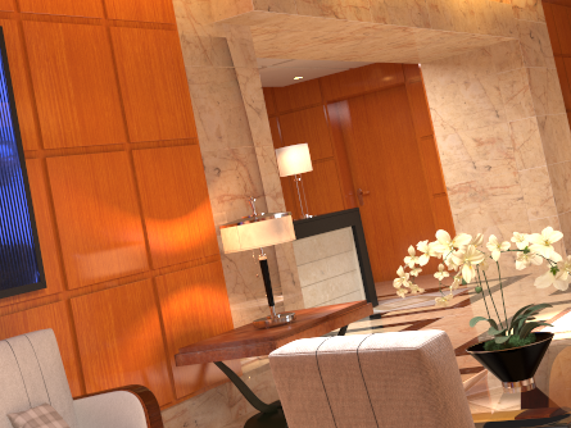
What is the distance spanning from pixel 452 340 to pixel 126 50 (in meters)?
3.77

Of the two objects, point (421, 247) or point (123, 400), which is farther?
point (123, 400)

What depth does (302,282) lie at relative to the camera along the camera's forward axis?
1196cm

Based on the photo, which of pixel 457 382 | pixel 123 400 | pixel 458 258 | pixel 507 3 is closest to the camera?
pixel 457 382

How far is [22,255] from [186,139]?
6.25 feet

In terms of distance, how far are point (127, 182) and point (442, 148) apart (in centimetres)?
761

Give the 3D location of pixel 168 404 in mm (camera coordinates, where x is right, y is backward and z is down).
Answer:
(-707, -7084, 1144)

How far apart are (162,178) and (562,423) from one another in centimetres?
421

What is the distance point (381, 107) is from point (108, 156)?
9695mm

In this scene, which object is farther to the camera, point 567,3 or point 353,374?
point 567,3

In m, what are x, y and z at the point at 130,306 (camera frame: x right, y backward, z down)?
(-0.92, -6.87, 0.54)

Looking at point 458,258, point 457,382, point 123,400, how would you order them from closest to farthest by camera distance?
point 457,382 < point 458,258 < point 123,400

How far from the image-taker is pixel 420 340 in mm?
2613

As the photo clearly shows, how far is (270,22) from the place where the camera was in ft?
28.7

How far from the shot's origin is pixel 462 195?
1398 centimetres

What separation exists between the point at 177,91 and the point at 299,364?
16.3 feet

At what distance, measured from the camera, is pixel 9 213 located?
605cm

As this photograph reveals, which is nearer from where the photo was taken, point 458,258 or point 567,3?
point 458,258

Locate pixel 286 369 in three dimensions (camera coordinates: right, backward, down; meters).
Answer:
(0.00, -2.93, 0.39)

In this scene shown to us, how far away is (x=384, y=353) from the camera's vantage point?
2658 millimetres

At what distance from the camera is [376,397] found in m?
2.71

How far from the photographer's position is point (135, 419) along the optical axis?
569 cm

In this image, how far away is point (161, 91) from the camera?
749cm
